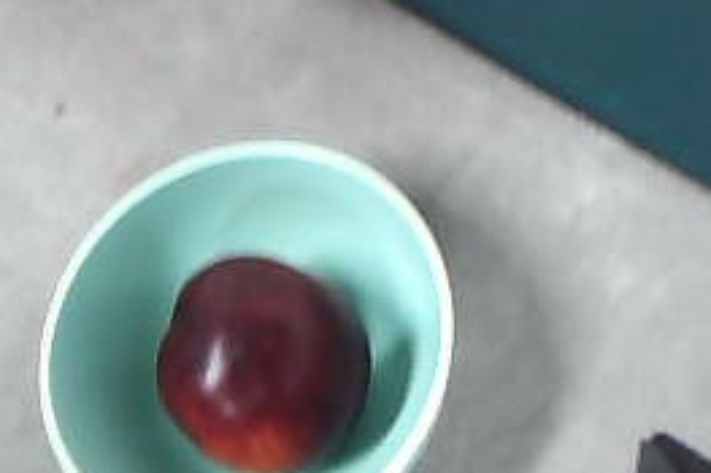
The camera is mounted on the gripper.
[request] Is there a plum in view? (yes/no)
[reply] Yes
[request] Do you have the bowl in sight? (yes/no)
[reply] Yes
